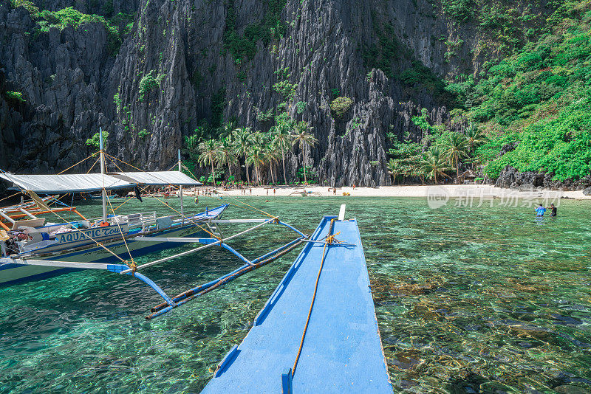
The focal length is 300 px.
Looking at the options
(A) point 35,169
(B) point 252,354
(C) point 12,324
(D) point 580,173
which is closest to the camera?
(B) point 252,354

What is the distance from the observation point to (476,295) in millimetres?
10820

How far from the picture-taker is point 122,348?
26.1 ft

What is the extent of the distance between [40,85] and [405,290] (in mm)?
103493

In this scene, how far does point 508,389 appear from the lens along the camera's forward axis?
606cm

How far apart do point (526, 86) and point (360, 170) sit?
4505cm

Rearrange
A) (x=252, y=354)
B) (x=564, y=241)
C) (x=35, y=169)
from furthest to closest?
(x=35, y=169)
(x=564, y=241)
(x=252, y=354)

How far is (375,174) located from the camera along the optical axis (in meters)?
71.0

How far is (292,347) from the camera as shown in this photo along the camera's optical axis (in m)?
5.39

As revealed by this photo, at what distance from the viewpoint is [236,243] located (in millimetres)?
21016

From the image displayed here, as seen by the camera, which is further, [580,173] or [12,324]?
[580,173]

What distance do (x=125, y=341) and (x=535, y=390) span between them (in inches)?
380

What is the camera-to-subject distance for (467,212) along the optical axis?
111 ft

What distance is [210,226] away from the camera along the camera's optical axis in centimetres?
2139

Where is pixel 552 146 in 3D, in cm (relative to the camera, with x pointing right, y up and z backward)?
(3985, 786, -4731)

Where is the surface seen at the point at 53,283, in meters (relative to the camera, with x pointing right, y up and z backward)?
(-10.75, -3.86, -13.54)

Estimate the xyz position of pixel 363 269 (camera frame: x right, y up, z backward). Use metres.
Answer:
(2.09, -2.25, -9.41)

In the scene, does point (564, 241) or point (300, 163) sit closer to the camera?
point (564, 241)

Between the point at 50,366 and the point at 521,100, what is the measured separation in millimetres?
91495

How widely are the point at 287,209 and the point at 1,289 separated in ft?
97.0

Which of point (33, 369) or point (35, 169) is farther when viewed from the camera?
point (35, 169)

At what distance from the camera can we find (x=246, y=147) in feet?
244

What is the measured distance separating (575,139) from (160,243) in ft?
182
